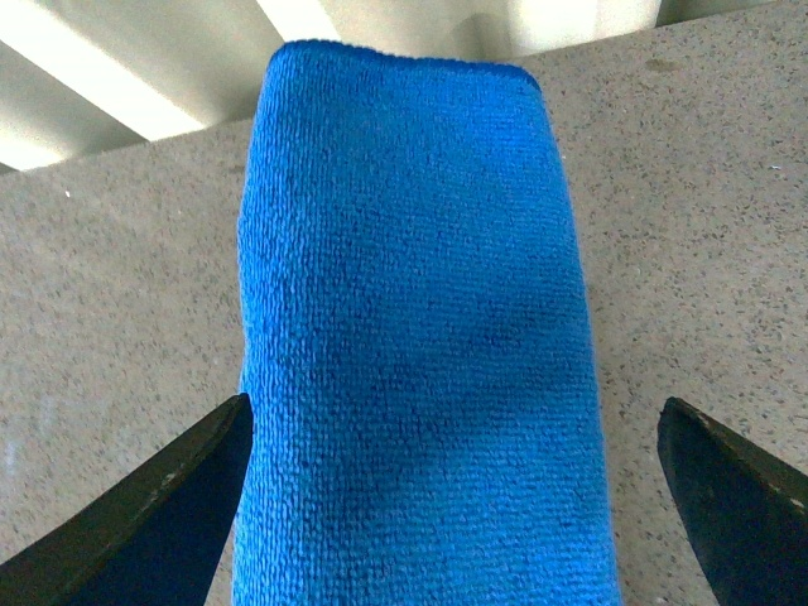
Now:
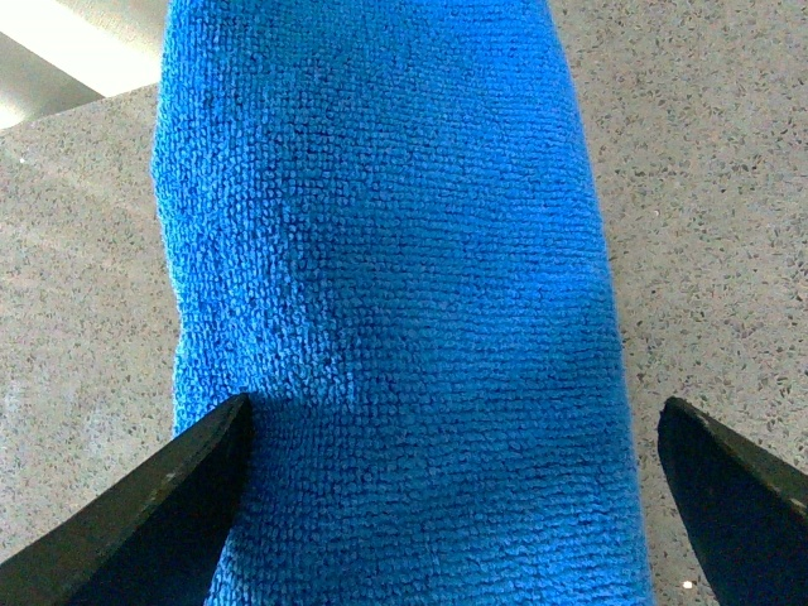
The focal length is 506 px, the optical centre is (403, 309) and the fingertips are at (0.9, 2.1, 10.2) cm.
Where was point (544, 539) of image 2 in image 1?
[532, 535]
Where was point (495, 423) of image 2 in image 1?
[498, 443]
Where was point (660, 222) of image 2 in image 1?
[642, 279]
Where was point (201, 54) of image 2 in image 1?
[285, 145]
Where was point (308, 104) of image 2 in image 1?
[366, 190]
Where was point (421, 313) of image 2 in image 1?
[439, 358]
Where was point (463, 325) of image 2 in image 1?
[473, 367]
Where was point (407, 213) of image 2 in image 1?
[435, 278]
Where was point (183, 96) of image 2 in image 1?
[270, 173]
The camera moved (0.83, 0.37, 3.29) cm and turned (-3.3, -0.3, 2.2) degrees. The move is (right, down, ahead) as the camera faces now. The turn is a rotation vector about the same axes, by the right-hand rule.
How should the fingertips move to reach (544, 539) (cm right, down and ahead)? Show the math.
Same point in image 1: (532, 535)
Lens distortion: small
Corrected for the turn = (532, 535) rotated by (3.3, 0.3, -2.2) degrees = (540, 496)
Disparity in y = 496 - 539 = -43 px
Pixels from centre = 496 - 309 = 187 px
Depth = (focal length * move down - pixels from centre * move ahead) / disparity = (506 * 0.37 - 187 * 3.29) / (-43) = (187.22 - 615.23) / (-43) = -428.01 / (-43) = 10.0 cm
Right of the camera = (x - centre x) * depth / focal length = (544 - 403) * 10.0 / 506 = 2.8 cm
Down from the camera = (y - centre y) * depth / focal length = (539 - 309) * 10.0 / 506 = 4.5 cm
Offset = (right, down, depth) - fingertips = (2.8, 4.5, 10.0) - (0.9, 2.1, 10.2) = (1.9, 2.4, -0.2) cm
Would the fingertips close on that exact spot? no
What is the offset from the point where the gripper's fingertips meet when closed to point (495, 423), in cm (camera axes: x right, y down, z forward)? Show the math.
Same point in image 1: (498, 443)
Lens distortion: small
Corrected for the turn = (498, 443) rotated by (3.3, 0.3, -2.2) degrees = (504, 409)
Disparity in y = 409 - 423 = -14 px
Pixels from centre = 409 - 309 = 100 px
Depth = (focal length * move down - pixels from centre * move ahead) / disparity = (506 * 0.37 - 100 * 3.29) / (-14) = (187.22 - 329) / (-14) = -141.78 / (-14) = 10.1 cm
Right of the camera = (x - centre x) * depth / focal length = (495 - 403) * 10.1 / 506 = 1.8 cm
Down from the camera = (y - centre y) * depth / focal length = (423 - 309) * 10.1 / 506 = 2.3 cm
Offset = (right, down, depth) - fingertips = (1.8, 2.3, 10.1) - (0.9, 2.1, 10.2) = (0.9, 0.2, -0.1) cm
Would the fingertips close on that exact spot? yes
